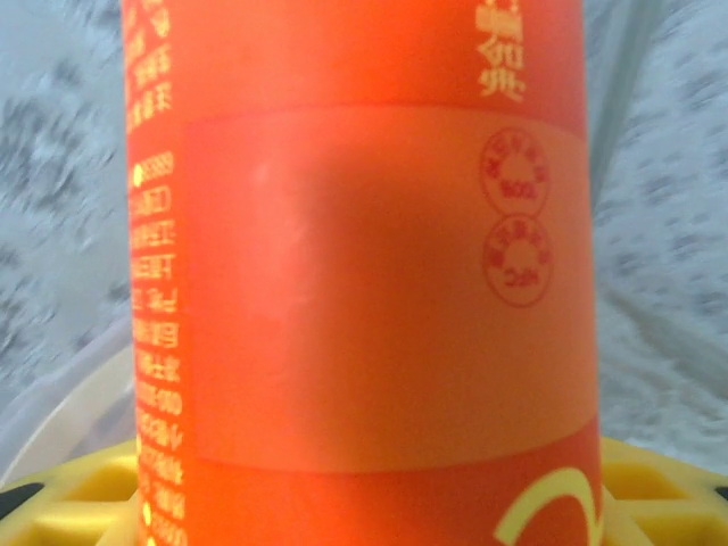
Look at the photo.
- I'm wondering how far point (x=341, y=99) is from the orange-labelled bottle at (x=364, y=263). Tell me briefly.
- Best guess: 0.018 m.
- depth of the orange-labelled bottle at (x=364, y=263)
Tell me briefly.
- About 0.048 m from the camera.
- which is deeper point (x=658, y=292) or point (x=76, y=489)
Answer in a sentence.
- Point (x=658, y=292), it's more distant.
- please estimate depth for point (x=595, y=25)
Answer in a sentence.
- Its depth is about 0.476 m.
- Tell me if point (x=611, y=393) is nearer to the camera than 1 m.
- Yes
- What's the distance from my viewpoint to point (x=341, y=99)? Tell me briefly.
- Estimated at 0.048 m.
